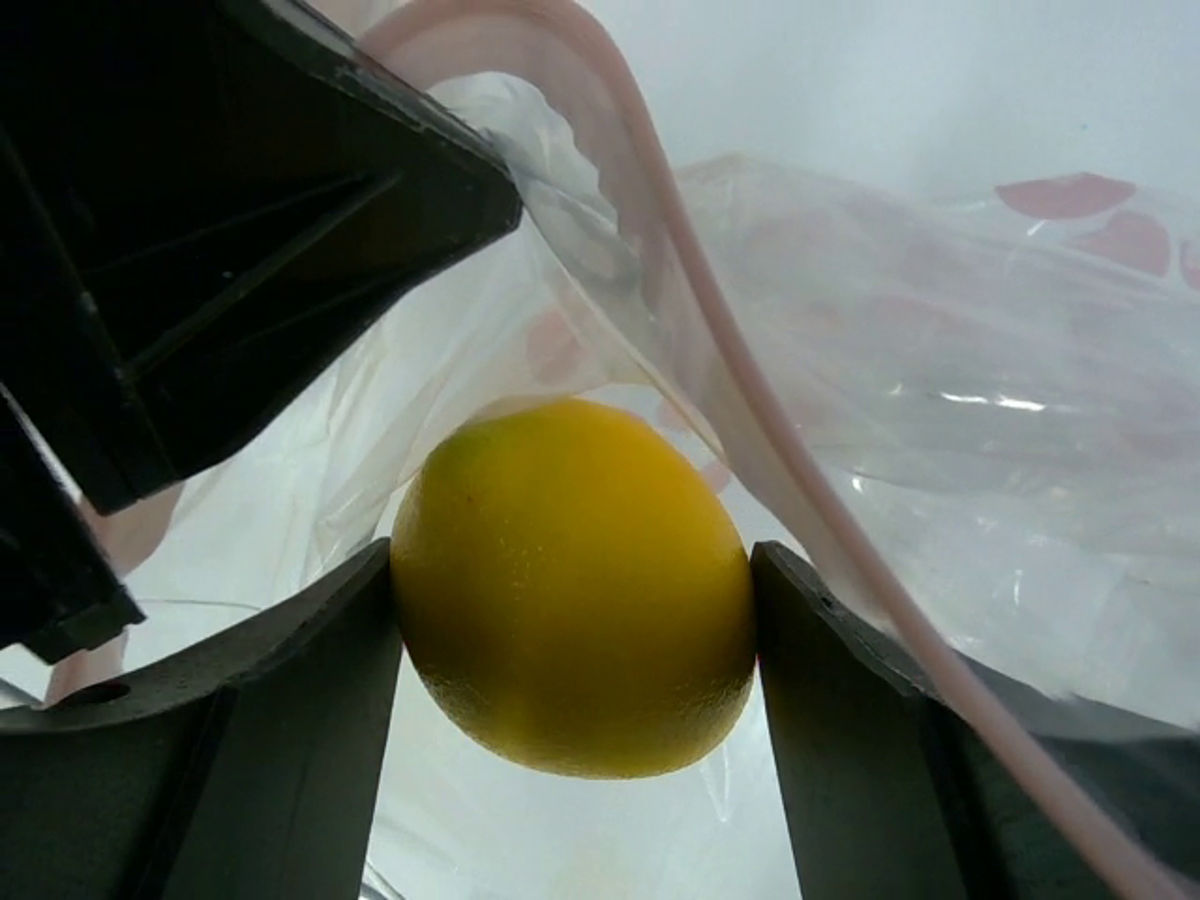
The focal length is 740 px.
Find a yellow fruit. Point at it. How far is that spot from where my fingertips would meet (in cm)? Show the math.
Where the fingertips would meet: at (581, 556), depth: about 14.9 cm
Yellow fruit: at (572, 570), depth: about 11.1 cm
Ahead = object depth - fingertip depth = 11.1 - 14.9 = -3.8 cm
Right of the fingertips: about 0.0 cm
Down from the fingertips: about -0.3 cm
Total distance = sqrt(ahead^2 + right^2 + down^2) = sqrt((-3.8)^2 + 0.0^2 + (-0.3)^2) = 3.8 cm
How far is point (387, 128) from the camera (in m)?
0.098
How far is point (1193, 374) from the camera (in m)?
0.282
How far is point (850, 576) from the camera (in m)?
0.284
